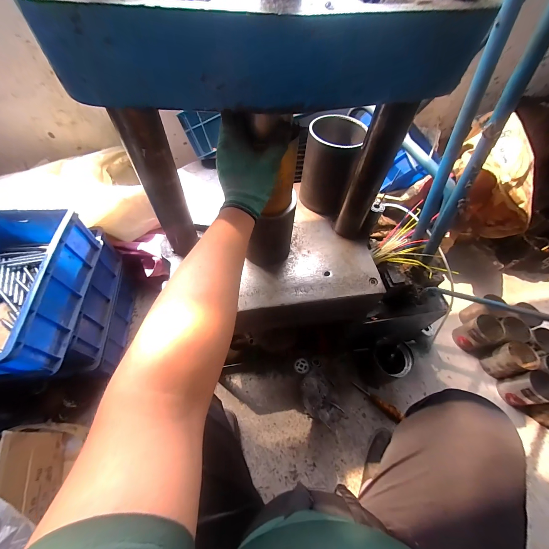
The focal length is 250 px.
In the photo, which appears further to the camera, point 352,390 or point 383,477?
point 352,390

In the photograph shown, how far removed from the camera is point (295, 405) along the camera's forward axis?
0.803 metres

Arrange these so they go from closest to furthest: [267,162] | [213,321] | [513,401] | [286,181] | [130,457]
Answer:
1. [130,457]
2. [213,321]
3. [267,162]
4. [286,181]
5. [513,401]

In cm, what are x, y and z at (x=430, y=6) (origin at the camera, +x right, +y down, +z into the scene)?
(16.0, -27.6, 26.0)

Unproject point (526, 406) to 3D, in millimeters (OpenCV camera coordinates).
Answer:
(815, 428, 820)

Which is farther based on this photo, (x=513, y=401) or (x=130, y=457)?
(x=513, y=401)

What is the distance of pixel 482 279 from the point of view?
116.7cm

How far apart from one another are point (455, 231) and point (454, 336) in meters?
0.436

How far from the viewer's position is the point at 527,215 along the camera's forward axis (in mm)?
814

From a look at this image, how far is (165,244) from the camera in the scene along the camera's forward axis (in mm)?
589

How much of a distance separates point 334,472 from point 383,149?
83.8 centimetres

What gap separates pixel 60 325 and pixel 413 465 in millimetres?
764

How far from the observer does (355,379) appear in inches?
33.64

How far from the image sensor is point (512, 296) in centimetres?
108.9

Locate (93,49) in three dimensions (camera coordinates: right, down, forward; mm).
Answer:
(-178, -221, 249)

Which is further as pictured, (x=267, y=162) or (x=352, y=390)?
(x=352, y=390)

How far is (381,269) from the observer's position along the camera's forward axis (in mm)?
699

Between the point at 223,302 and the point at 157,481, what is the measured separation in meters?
0.154

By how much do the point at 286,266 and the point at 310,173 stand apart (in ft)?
0.776

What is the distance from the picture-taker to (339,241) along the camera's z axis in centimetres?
61.2

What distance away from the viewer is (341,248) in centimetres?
59.6

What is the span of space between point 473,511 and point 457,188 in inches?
20.68

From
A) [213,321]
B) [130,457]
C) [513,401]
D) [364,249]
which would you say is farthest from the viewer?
[513,401]
